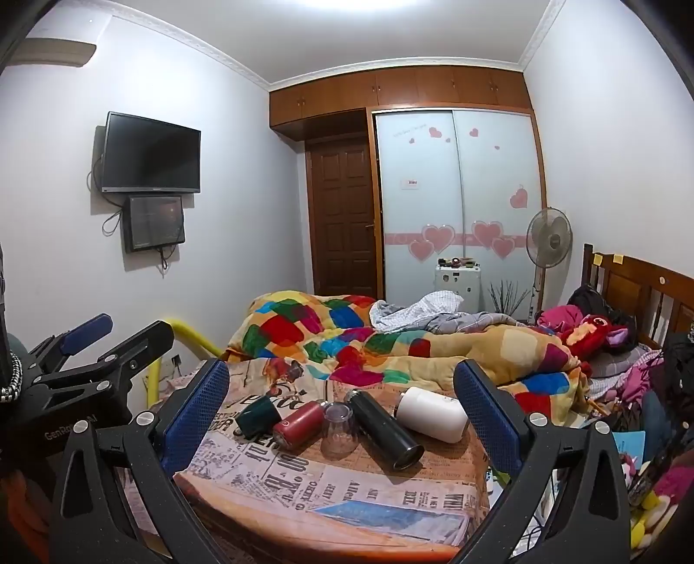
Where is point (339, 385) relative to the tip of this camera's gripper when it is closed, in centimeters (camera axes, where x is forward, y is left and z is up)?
(64.5, -0.3, -25.9)

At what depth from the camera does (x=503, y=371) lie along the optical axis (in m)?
0.67

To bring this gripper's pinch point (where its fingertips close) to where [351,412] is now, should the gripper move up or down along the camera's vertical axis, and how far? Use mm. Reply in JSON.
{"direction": "down", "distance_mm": 189}

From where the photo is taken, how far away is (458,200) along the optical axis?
2.02 meters

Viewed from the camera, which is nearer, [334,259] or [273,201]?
[273,201]

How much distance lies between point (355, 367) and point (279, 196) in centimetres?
226.4

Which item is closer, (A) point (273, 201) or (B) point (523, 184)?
(B) point (523, 184)

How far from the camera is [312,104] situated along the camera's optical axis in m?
2.14

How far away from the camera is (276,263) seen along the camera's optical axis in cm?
264.1

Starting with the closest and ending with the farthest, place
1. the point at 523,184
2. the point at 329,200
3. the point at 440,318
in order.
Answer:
the point at 440,318 → the point at 523,184 → the point at 329,200

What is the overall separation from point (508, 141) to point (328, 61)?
5.756 feet

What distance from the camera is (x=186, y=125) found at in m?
1.35

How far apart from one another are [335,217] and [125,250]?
2.32 m

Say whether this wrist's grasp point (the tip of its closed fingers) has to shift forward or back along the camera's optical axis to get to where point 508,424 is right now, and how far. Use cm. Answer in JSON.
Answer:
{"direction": "back", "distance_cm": 5.9}

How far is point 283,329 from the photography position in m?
1.03

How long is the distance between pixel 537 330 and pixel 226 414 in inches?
39.10

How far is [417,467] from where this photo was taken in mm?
377

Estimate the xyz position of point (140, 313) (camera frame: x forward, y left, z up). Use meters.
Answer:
(1.178, 1.086, -0.146)

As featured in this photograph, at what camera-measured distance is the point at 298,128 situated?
2450mm

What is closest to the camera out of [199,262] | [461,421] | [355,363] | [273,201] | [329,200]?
[461,421]

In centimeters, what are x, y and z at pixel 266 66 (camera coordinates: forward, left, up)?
(178.1, 66.2, 203.0)

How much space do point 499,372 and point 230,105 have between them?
2.48 m

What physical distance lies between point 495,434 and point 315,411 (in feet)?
1.52

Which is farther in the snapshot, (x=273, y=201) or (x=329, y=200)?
(x=329, y=200)

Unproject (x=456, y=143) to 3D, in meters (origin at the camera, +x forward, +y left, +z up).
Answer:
(1.896, -1.007, 1.224)

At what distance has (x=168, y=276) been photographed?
4.509 feet

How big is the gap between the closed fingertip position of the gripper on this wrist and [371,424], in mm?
381
